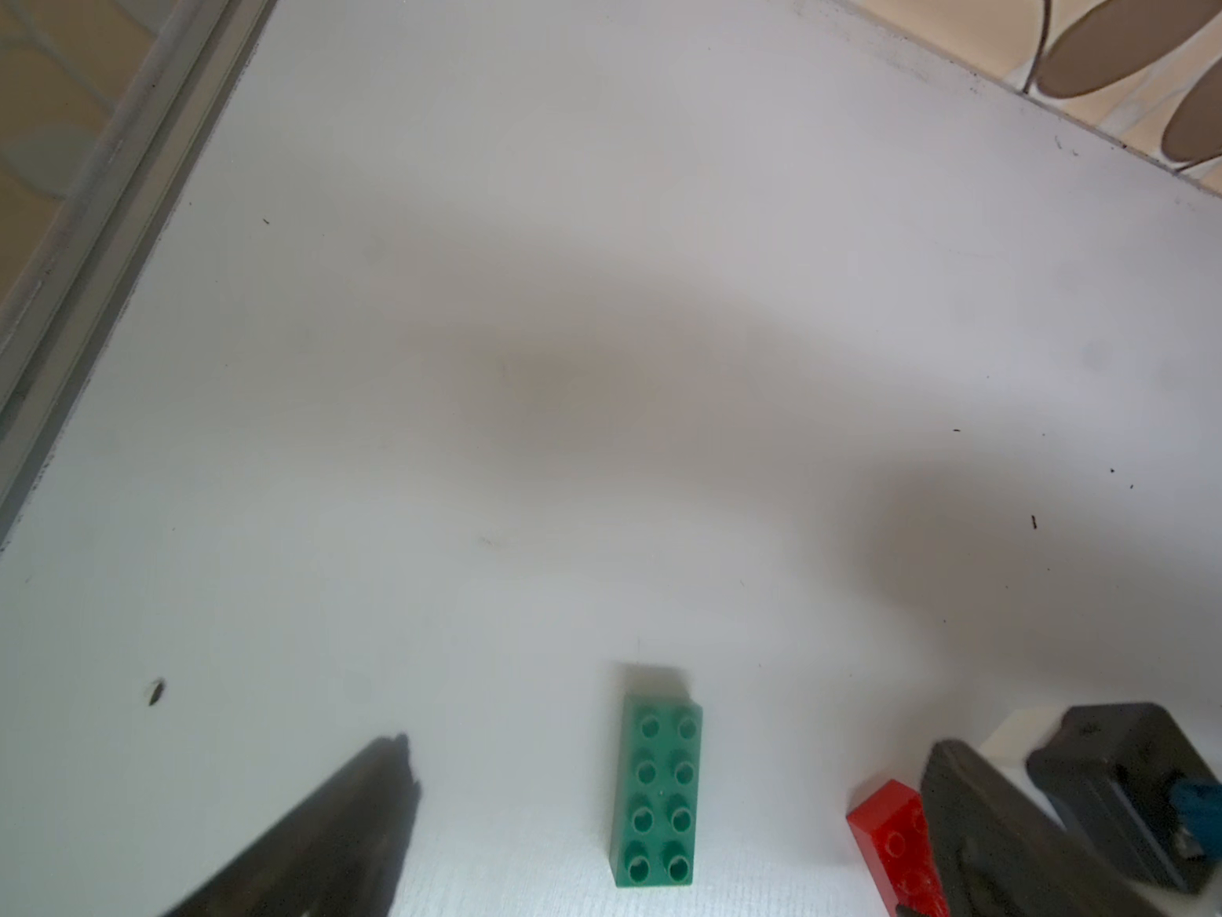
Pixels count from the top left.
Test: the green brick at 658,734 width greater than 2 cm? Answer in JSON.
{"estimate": true}
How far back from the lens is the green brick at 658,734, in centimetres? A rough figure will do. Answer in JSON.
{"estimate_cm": 22}
